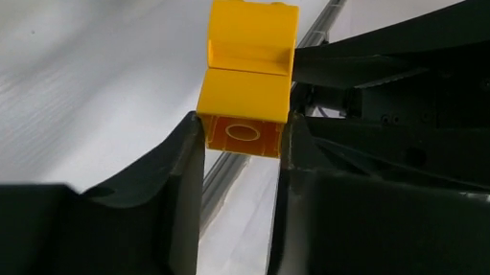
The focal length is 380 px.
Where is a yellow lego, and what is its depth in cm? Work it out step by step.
Location: (242, 107)
Edge pixels: (236, 151), (258, 2)
Size in pixels = sqrt((258 - 236)^2 + (151 - 2)^2) = 151 px
Actual size: about 5.7 cm
Distance = focal length * actual size / size in pixels = 380 * 5.7 / 151 = 14.3 cm
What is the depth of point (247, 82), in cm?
13.6
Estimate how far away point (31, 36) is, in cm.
17.2
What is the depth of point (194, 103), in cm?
31.4
